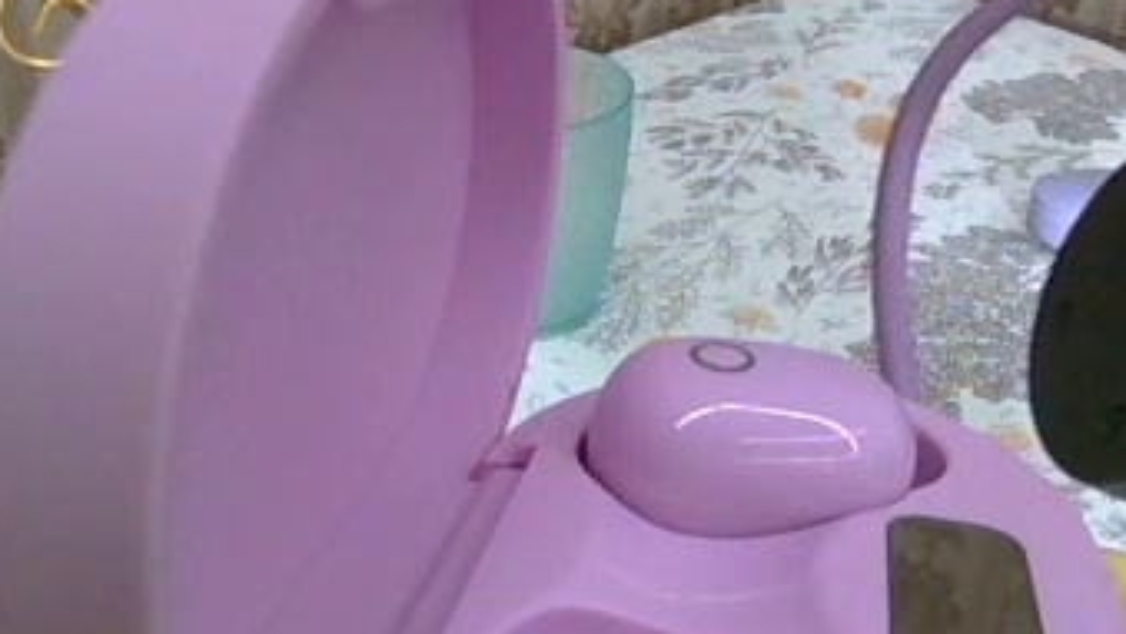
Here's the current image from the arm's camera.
**Question:** Pretend the robot grabs the case lid and brings it to the earbud. Does the gripper carry it left or right in the frame?
**Answer:** right

**Question:** What horizontal direction, left or right, takes the charging case at pixel (x=264, y=559) to the earbud in this picture?
**Answer:** right

**Question:** For reaching the charging case at pixel (x=264, y=559), does the case lid go up or down in the picture?
**Answer:** down

**Question:** I'm curious, is the earbud wider than 0.9 inches? Yes or no?
**Answer:** no

